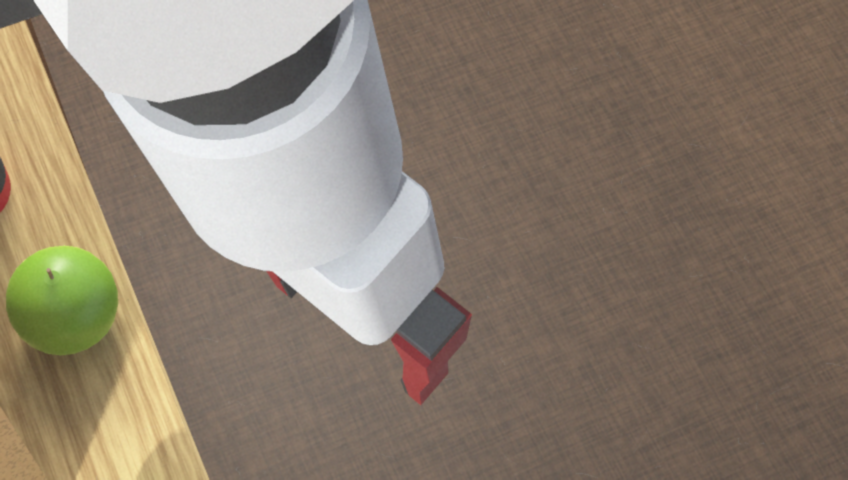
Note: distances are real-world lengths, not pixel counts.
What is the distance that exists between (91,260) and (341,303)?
1.750 feet

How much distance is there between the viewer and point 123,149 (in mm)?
1908

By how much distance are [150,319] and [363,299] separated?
144.8 centimetres

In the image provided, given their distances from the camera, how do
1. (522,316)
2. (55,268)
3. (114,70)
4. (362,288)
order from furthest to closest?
1. (522,316)
2. (55,268)
3. (362,288)
4. (114,70)

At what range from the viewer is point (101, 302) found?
0.88 meters

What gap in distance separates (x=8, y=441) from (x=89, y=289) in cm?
13.7

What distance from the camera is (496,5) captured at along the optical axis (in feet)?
6.65

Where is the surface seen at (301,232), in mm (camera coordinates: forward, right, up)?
(351, -30, 2)

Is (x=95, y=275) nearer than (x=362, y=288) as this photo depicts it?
No

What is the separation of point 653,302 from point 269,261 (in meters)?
1.49

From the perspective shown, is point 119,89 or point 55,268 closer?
point 119,89

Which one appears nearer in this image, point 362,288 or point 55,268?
point 362,288

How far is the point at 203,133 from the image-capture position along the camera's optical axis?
305 millimetres

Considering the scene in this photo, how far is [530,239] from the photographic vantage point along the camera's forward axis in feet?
6.08

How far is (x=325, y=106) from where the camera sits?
0.31 metres

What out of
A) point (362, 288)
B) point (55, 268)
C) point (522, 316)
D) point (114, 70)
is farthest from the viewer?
point (522, 316)

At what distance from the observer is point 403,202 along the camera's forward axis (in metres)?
0.38

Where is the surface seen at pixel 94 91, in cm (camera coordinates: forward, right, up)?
(195.0, -44.0, 19.8)

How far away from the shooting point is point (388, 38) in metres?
2.00

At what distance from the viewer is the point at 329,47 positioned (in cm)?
30.6

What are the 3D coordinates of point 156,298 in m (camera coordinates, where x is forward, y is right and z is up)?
(1.807, -0.331, -0.072)

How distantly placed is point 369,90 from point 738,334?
153.4 centimetres
